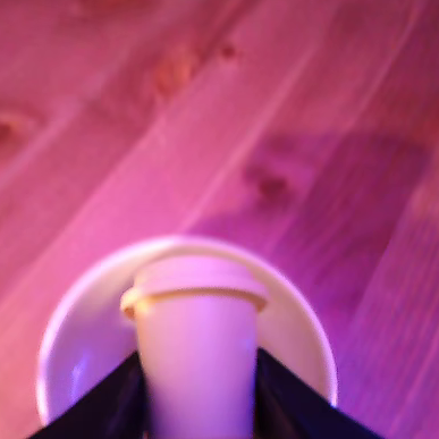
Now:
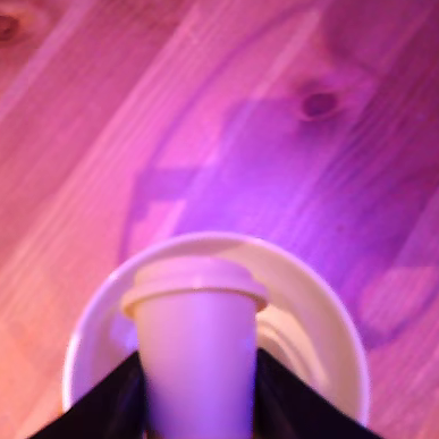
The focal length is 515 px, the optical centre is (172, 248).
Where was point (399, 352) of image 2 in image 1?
[374, 399]
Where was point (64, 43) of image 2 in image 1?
[49, 142]
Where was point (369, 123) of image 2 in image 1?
[315, 200]
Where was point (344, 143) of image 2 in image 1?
[296, 216]
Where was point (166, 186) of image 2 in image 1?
hidden
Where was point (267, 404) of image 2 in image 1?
on the gripper
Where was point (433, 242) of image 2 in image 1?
[388, 296]
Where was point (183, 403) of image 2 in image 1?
moved
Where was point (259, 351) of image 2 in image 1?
on the gripper
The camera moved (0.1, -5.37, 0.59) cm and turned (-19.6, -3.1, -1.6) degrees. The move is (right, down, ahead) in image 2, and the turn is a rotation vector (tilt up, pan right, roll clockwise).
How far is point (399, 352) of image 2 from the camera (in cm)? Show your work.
Same point in image 1: (374, 399)
Lens distortion: small
With the camera's turn undone = (374, 399) rotated by (19.6, 3.1, 1.6) degrees = (396, 226)
Shift in y = 226 − 352 = -126 px
Pixels from centre = 226 − 248 = -22 px
Depth = (focal length × move down − pixels from centre × move ahead) ÷ shift = (515 × (-5.37) − (-22) × 0.59) ÷ (-126) = (-2765.55 − (-12.98)) ÷ (-126) = -2752.57 ÷ (-126) = 21.8 cm
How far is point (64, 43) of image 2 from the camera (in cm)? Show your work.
Same point in image 1: (49, 142)
Lens distortion: small
With the camera's turn undone = (49, 142) rotated by (19.6, 3.1, 1.6) degrees = (69, -65)
Shift in y = -65 − 43 = -108 px
Pixels from centre = -65 − 248 = -313 px
Depth = (focal length × move down − pixels from centre × move ahead) ÷ shift = (515 × (-5.37) − (-313) × 0.59) ÷ (-108) = (-2765.55 − (-184.67)) ÷ (-108) = -2580.88 ÷ (-108) = 23.9 cm
